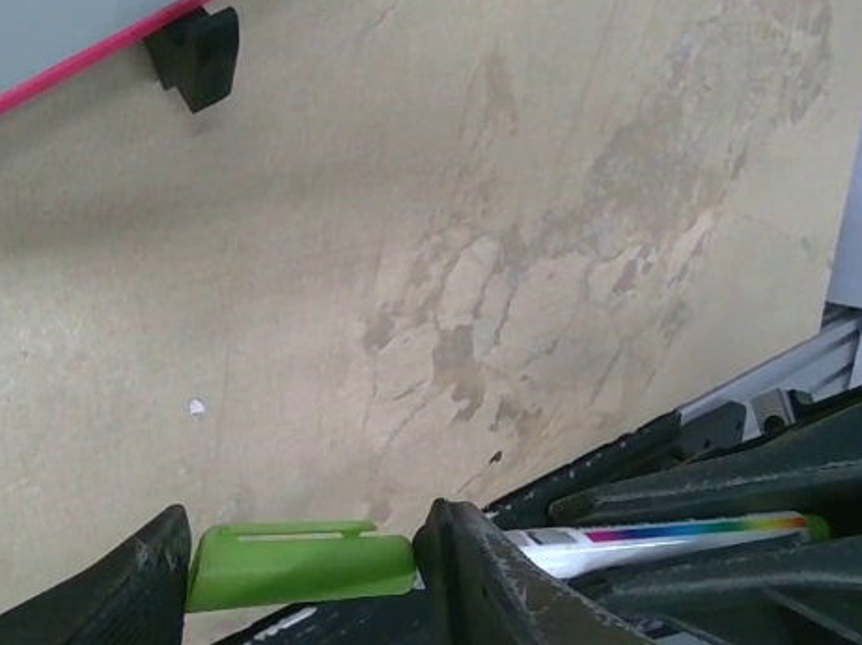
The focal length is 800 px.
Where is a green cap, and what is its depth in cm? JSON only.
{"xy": [265, 563], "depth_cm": 13.9}
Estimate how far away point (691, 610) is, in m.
0.168
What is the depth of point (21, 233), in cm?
21.5
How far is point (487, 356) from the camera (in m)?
0.360
